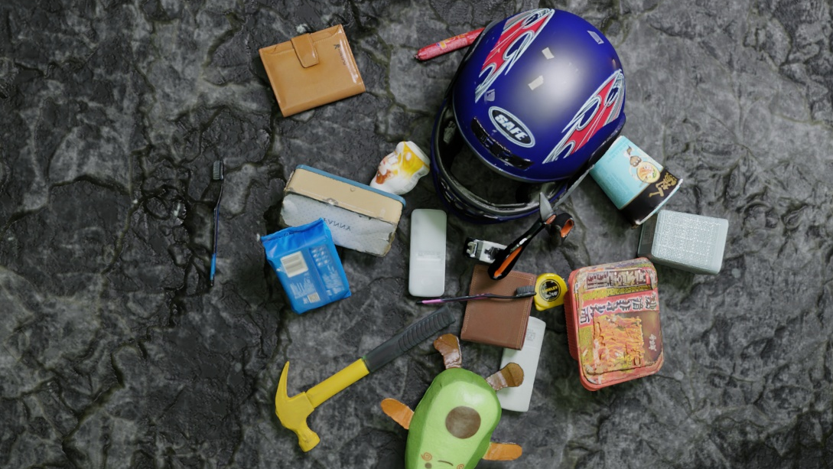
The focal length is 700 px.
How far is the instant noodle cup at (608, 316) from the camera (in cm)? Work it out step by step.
Opposite edges: (614, 262), (614, 385)
Physical size across the line of sight ≈ 19.0 cm
Size in the image = 385 - 262 = 123 px
Distance = focal length × physical size / size in the image = 700 × 19.0 / 123 = 108.1 cm
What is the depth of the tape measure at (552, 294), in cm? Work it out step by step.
Opposite edges: (548, 272), (548, 309)
Physical size across the line of sight ≈ 5.8 cm
Size in the image = 309 - 272 = 37 px
Distance = focal length × physical size / size in the image = 700 × 5.8 / 37 = 109.7 cm
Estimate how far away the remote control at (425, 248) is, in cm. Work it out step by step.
Opposite edges: (429, 209), (426, 297)
Physical size across the line of sight ≈ 13.7 cm
Size in the image = √((429 - 426)² + (297 - 209)²) = 88 px
Distance = focal length × physical size / size in the image = 700 × 13.7 / 88 = 109.0 cm
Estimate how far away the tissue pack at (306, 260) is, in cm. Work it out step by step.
Opposite edges: (288, 227), (317, 308)
Physical size across the line of sight ≈ 12.4 cm
Size in the image = √((317 - 288)² + (308 - 227)²) = 86 px
Distance = focal length × physical size / size in the image = 700 × 12.4 / 86 = 100.9 cm
